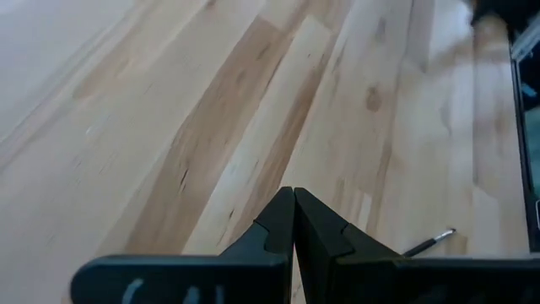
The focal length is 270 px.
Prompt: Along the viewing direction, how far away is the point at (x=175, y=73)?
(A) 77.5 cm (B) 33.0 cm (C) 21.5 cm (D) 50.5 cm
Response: C

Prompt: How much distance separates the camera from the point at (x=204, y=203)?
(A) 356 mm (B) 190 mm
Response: B

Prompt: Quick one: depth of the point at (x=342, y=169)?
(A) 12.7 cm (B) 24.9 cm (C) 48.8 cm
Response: B

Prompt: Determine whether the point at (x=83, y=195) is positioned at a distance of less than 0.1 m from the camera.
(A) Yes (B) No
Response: B

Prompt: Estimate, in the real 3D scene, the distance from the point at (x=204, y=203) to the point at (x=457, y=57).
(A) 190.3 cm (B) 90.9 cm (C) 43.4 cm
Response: C

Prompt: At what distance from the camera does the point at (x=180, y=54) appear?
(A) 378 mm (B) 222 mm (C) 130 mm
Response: B

